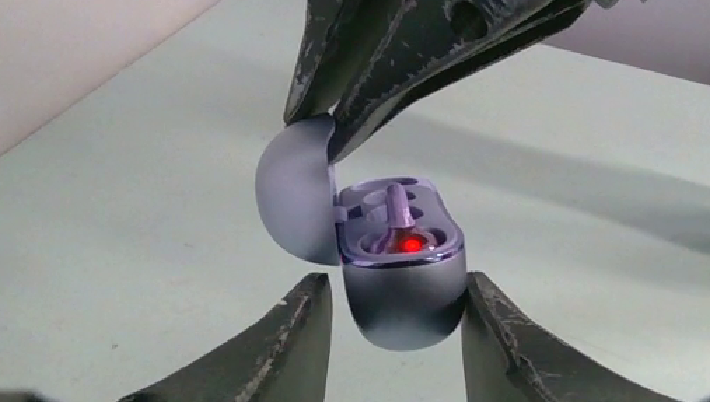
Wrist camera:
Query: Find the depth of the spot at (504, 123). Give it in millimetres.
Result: Its depth is about 648mm.
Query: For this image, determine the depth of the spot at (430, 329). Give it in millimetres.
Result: The spot at (430, 329) sits about 125mm away.
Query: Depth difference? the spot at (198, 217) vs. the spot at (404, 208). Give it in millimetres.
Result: Close to 426mm.
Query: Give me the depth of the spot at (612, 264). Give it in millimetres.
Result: The camera is 505mm from the spot at (612, 264).
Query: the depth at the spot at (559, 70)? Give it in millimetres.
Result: Around 724mm.
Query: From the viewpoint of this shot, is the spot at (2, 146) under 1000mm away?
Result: yep
